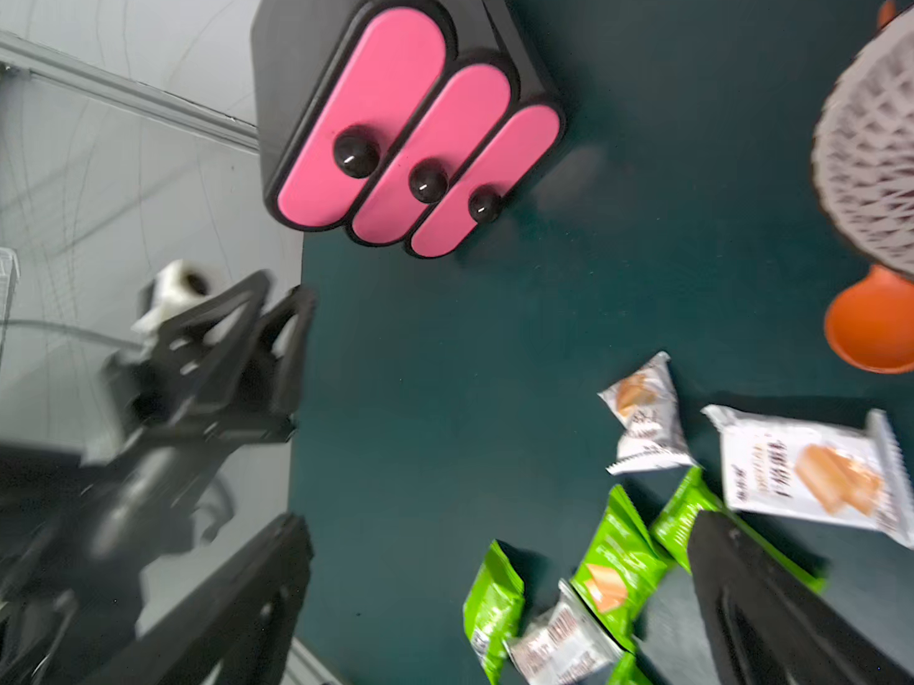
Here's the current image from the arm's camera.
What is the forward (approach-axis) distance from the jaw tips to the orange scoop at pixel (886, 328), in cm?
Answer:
The orange scoop at pixel (886, 328): 11.7 centimeters.
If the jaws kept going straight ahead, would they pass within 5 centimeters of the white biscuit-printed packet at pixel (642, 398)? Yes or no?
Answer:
No
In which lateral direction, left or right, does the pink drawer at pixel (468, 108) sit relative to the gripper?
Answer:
I'd say left.
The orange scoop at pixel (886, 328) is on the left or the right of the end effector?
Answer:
It's right for the orange scoop at pixel (886, 328).
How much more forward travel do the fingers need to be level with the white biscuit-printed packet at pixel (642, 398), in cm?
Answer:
About 14.5 centimeters.
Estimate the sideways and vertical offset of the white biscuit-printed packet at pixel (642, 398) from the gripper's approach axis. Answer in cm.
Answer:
Move the gripper 9.3 centimeters to the right and 7.4 centimeters down.
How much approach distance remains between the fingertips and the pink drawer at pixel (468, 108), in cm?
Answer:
Approx. 27.0 centimeters.
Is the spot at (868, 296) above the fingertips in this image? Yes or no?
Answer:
Yes.
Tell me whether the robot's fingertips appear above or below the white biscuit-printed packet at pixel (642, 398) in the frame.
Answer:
In the frame, the robot's fingertips are below the white biscuit-printed packet at pixel (642, 398).
